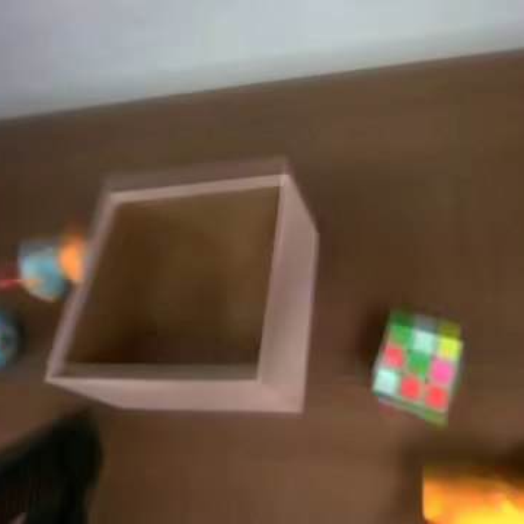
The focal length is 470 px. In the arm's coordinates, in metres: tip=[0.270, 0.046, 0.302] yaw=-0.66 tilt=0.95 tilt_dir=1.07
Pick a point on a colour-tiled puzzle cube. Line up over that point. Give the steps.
Colour-tiled puzzle cube: pixel (417, 368)
Spot straight below the gripper: (419, 495)
Offset right in the picture ≈ 0.008 m
Offset up in the picture ≈ 0.083 m
Picture right, in the arm's axes = (cos(yaw), sin(yaw)) = (cos(-0.66), sin(-0.66)) = (0.790, -0.613)
Picture up, in the arm's axes = (-sin(yaw), cos(yaw)) = (0.613, 0.790)
Move = offset right × picture right + offset up × picture up = 0.008 × (0.790, -0.613) + 0.083 × (0.613, 0.790) = (0.057, 0.061) m
Target = tip + move = (0.270, 0.046) + (0.057, 0.061) = (0.327, 0.107) m
Length of the move = √(0.057² + 0.061²) = 0.083 m
Lined up before moving (within 0.02 m)? 0.083 ≥ 0.02, so no
